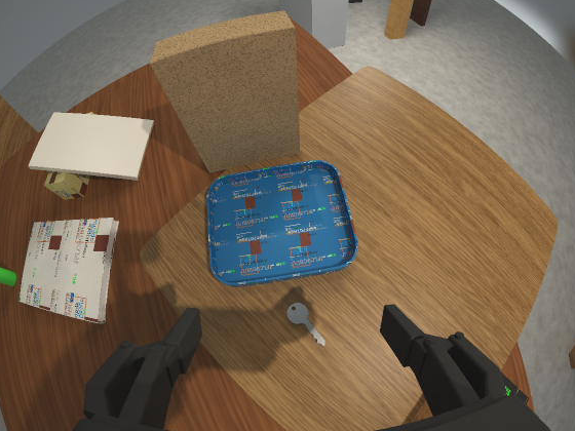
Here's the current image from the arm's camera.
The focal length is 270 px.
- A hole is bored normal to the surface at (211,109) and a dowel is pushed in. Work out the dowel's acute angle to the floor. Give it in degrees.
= 0
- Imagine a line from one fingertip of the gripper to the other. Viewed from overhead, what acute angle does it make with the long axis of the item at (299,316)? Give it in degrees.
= 61
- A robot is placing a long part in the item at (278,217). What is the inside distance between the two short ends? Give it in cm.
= 14
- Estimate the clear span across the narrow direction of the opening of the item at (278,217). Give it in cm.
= 12
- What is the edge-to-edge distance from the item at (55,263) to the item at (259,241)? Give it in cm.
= 13
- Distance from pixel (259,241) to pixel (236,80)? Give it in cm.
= 16
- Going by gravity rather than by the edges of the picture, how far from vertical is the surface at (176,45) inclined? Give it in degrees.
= 90
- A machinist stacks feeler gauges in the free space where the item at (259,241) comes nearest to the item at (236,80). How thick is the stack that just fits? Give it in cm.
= 2
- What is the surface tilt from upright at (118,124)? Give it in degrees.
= 64
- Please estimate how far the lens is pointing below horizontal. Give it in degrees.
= 67
